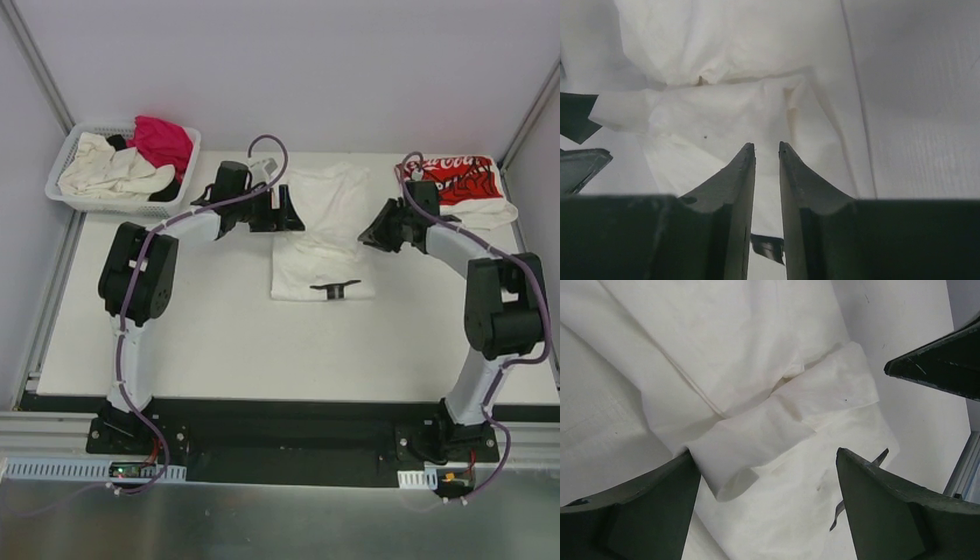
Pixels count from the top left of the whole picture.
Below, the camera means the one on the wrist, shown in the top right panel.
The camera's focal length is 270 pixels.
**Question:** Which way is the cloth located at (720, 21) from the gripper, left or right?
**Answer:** Left.

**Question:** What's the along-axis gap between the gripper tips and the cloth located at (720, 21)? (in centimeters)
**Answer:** Roughly 10.9 cm.

